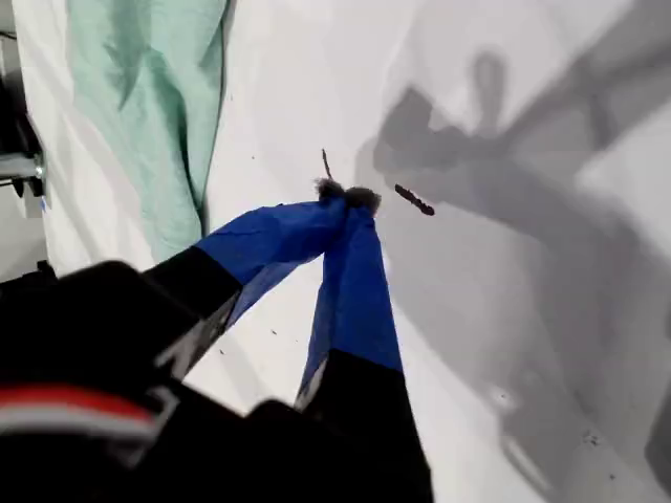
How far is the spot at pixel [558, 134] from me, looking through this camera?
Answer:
Approx. 104 mm.
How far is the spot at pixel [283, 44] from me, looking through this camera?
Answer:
Approx. 163 mm.
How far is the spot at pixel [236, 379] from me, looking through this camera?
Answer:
Approx. 277 mm.
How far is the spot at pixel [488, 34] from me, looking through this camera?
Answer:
Approx. 109 mm.
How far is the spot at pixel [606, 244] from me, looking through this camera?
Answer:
Approx. 103 mm.
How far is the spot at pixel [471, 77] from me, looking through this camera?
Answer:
Approx. 115 mm.
